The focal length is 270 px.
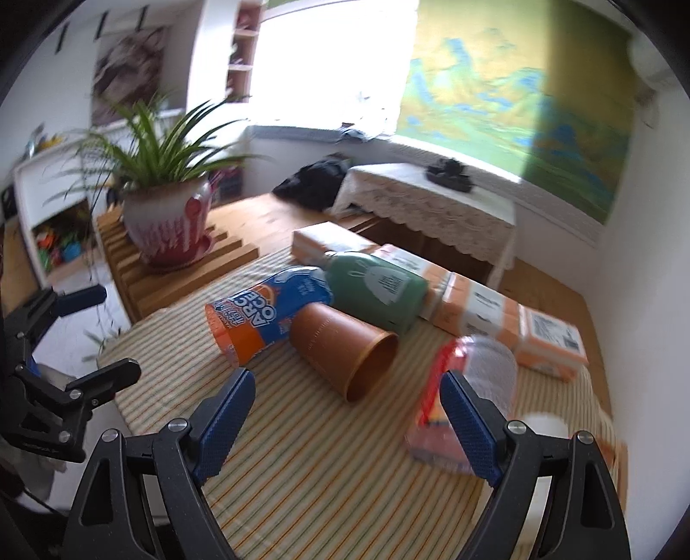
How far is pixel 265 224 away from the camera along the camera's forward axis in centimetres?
123.4

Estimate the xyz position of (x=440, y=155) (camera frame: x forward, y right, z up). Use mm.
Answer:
(1390, 583, 880)

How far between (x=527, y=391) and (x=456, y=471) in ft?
0.509

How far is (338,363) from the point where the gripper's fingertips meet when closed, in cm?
8.0

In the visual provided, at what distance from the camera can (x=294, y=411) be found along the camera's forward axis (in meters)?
0.220

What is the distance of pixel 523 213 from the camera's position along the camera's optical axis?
4.204ft

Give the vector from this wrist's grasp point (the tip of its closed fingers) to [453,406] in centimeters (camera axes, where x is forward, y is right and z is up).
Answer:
(-3.5, 4.2, -0.7)

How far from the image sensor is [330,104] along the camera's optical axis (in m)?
1.805

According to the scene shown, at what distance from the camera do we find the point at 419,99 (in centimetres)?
127.7

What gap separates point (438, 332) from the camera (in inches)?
12.87

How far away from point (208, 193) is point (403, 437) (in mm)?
437

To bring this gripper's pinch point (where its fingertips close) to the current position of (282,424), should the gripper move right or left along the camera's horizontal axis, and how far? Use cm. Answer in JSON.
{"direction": "left", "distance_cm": 5.6}

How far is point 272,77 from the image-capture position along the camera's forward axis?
1.914 meters

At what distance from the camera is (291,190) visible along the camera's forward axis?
151.9 centimetres

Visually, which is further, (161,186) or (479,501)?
(161,186)

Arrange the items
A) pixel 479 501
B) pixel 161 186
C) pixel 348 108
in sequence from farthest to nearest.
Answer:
pixel 348 108 → pixel 161 186 → pixel 479 501

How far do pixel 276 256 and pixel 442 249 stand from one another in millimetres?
944

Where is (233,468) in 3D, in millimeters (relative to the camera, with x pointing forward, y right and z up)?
(167, -90, -136)

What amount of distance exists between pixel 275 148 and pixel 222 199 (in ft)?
2.430

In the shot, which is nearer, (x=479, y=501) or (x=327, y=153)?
(x=479, y=501)

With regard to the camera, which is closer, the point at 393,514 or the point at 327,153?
the point at 393,514

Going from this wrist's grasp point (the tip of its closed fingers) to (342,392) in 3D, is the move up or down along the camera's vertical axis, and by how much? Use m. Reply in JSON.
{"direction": "down", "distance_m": 0.041}

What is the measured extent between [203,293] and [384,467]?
0.985 feet

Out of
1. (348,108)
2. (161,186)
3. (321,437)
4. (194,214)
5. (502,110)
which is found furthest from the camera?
(348,108)

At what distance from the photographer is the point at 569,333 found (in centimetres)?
27.8

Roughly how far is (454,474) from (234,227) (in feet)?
4.212

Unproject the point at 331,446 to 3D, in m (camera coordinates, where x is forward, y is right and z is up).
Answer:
(0.198, -0.012, -0.125)
